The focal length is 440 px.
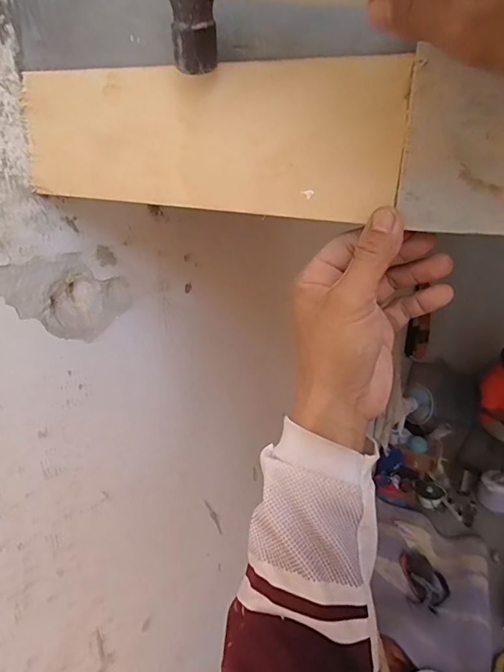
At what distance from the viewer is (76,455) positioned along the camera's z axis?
475mm

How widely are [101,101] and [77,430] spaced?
317 mm

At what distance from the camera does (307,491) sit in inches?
10.05

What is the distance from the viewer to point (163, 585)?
2.280ft

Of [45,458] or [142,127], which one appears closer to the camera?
[142,127]

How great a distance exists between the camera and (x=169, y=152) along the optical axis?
0.311m

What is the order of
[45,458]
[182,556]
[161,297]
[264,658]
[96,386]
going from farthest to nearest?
[182,556] > [161,297] > [96,386] > [45,458] > [264,658]

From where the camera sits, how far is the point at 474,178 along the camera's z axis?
0.237m

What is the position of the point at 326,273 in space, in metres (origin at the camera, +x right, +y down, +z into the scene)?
(0.049, -0.041, 0.289)

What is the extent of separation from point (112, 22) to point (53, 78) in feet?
0.207

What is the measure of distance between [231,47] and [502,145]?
172 millimetres

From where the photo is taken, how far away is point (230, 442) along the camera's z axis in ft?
2.602

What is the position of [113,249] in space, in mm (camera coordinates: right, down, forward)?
(-149, -93, 475)

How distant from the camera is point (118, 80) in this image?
1.019 feet

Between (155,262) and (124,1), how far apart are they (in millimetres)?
281

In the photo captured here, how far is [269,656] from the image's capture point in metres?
0.247

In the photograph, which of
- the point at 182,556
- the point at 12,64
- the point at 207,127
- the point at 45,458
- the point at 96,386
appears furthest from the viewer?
the point at 182,556

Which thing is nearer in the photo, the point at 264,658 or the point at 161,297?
the point at 264,658

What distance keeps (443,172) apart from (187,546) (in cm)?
69.7

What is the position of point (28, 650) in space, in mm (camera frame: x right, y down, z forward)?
(-234, 330, 464)

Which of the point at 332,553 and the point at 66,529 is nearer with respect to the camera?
the point at 332,553

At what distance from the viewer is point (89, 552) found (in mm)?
520

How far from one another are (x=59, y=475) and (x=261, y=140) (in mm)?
381
